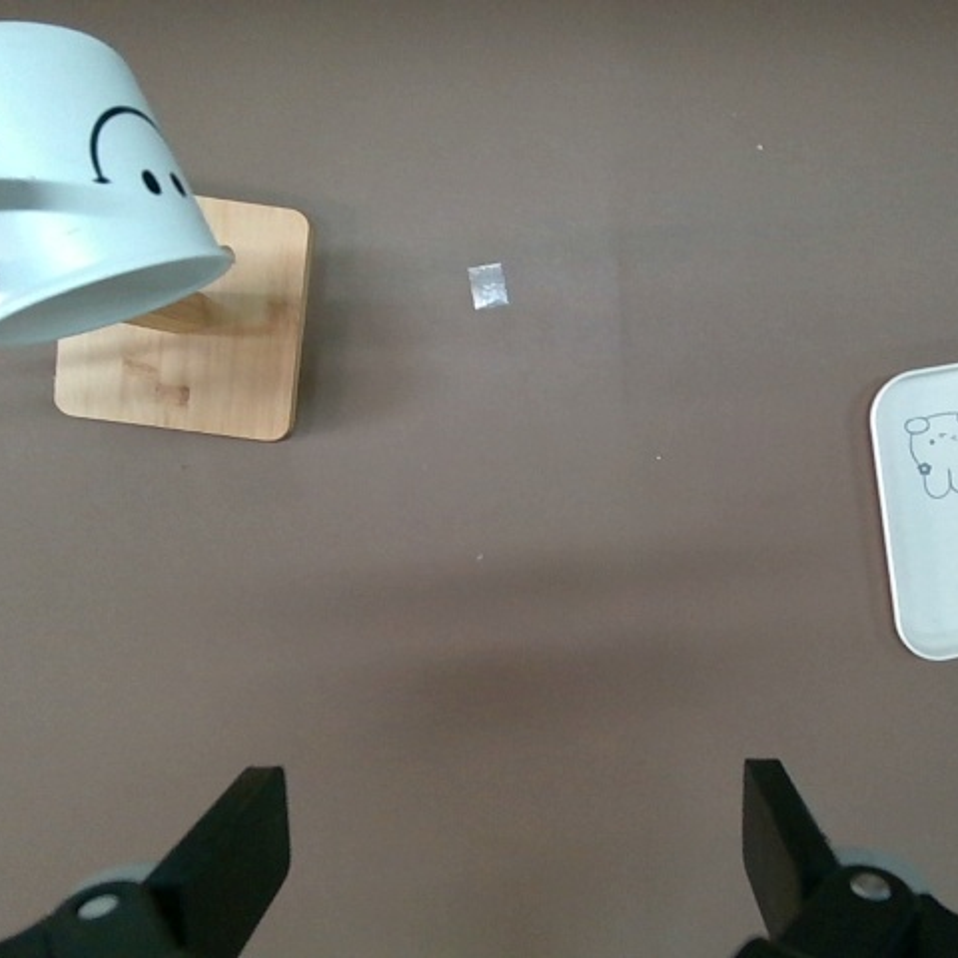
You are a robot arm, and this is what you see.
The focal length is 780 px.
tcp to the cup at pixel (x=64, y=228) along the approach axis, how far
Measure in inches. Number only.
3.9
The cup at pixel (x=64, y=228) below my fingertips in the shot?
no
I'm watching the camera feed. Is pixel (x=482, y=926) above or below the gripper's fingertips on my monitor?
below
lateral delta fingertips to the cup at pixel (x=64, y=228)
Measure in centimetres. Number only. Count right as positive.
-15.5
